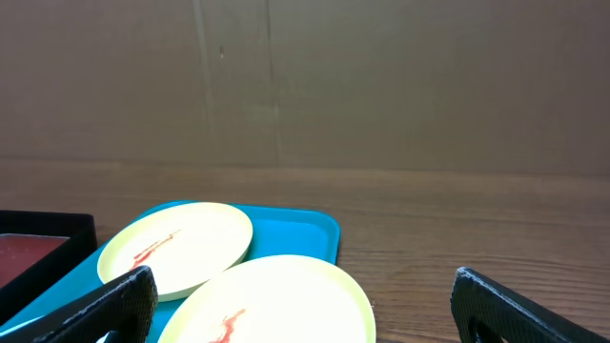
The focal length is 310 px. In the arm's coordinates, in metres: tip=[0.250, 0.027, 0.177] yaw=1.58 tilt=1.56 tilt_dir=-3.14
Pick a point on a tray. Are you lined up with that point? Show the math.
Tray: pixel (293, 232)
Where the gripper would land if it went straight down: below the picture
Gap right in the picture ≈ -0.021 m
Gap up in the picture ≈ 0.280 m
Picture right, in the arm's axes = (cos(yaw), sin(yaw)) = (cos(1.58), sin(1.58)) = (-0.009, 1.000)
Picture up, in the arm's axes = (-sin(yaw), cos(yaw)) = (-1.000, -0.009)
Move = gap right × picture right + gap up × picture up = -0.021 × (-0.009, 1.000) + 0.280 × (-1.000, -0.009) = (-0.280, -0.024) m
New position = tip + move = (0.250, 0.027) + (-0.280, -0.024) = (-0.030, 0.003) m
Length of the move = √((-0.280)² + (-0.024)²) = 0.281 m
Lined up (within 0.02 m)? 0.281 ≥ 0.02, so no
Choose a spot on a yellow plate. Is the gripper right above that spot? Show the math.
Yellow plate: pixel (284, 299)
Where the gripper would land if it went straight down: below the picture
Gap right in the picture ≈ -0.026 m
Gap up in the picture ≈ 0.155 m
Picture right, in the arm's axes = (cos(yaw), sin(yaw)) = (cos(1.58), sin(1.58)) = (-0.009, 1.000)
Picture up, in the arm's axes = (-sin(yaw), cos(yaw)) = (-1.000, -0.009)
Move = gap right × picture right + gap up × picture up = -0.026 × (-0.009, 1.000) + 0.155 × (-1.000, -0.009) = (-0.155, -0.027) m
New position = tip + move = (0.250, 0.027) + (-0.155, -0.027) = (0.095, 0.000) m
Length of the move = √((-0.155)² + (-0.027)²) = 0.157 m
Lined up (within 0.02 m)? 0.157 ≥ 0.02, so no
